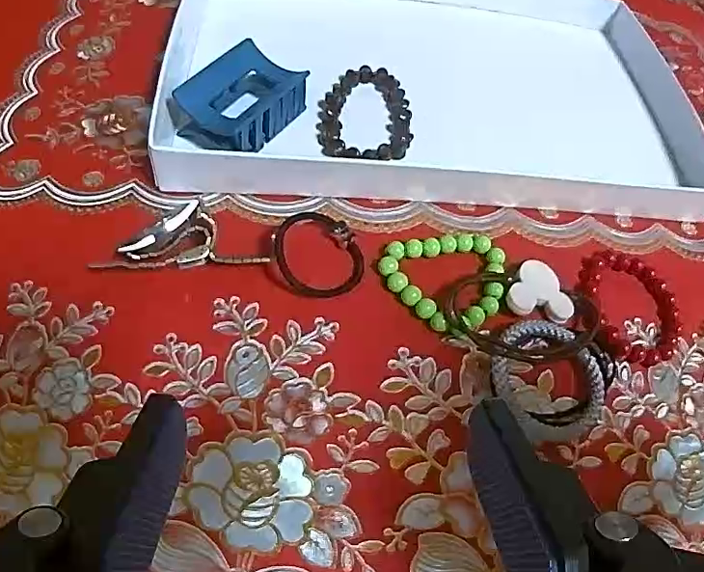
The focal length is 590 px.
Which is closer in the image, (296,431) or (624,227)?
(296,431)

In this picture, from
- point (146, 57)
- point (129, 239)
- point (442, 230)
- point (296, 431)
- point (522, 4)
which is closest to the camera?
point (296, 431)

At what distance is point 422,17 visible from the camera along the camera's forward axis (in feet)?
1.320

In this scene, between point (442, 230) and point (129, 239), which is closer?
point (129, 239)

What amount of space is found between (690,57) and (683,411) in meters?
0.352

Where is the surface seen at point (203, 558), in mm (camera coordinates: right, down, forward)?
(-56, 105, 207)

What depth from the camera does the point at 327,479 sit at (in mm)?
230

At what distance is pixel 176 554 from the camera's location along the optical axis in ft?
0.675

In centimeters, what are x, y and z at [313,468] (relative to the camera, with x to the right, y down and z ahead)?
(-1.5, 7.3, 23.2)

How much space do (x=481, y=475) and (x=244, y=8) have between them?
1.225ft

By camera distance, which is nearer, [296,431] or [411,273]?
[296,431]

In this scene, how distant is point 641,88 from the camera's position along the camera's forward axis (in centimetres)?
39.5

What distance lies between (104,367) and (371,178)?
15.5cm

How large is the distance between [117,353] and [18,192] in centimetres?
11.7

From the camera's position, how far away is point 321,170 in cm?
28.3

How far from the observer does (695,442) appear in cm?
25.6

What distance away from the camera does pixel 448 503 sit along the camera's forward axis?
23.1cm

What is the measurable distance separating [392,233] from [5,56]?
0.968 feet

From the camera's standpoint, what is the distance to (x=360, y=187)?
0.975 feet

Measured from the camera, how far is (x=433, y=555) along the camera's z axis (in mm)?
218

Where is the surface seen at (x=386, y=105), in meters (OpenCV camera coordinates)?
(0.021, -0.106, 0.338)

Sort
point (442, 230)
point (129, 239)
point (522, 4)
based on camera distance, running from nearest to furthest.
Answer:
point (129, 239) → point (442, 230) → point (522, 4)

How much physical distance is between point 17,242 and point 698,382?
360 millimetres
